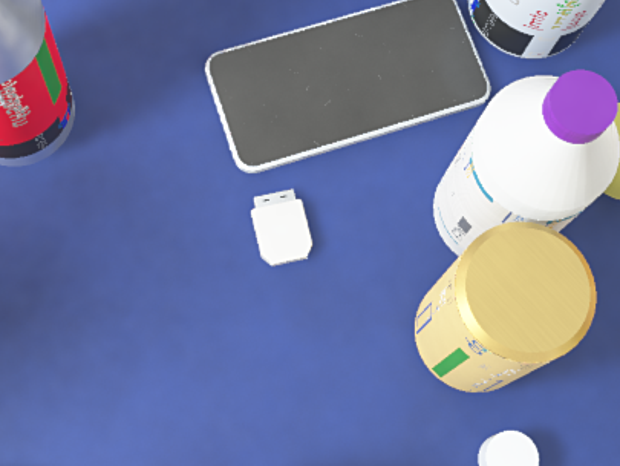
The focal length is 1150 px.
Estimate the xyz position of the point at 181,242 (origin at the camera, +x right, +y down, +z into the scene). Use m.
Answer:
(-0.072, 0.005, 0.647)

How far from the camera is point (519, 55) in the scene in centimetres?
68.4

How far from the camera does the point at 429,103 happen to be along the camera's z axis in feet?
2.200

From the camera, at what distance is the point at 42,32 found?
1.769 feet

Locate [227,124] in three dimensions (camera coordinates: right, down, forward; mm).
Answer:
(-48, -62, 658)

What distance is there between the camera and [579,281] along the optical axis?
1.745 feet

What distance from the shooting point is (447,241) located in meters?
0.654

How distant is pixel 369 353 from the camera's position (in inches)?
25.18

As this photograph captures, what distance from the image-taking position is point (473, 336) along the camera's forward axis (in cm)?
52.6

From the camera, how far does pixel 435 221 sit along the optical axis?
26.02 inches

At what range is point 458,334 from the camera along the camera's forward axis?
545mm
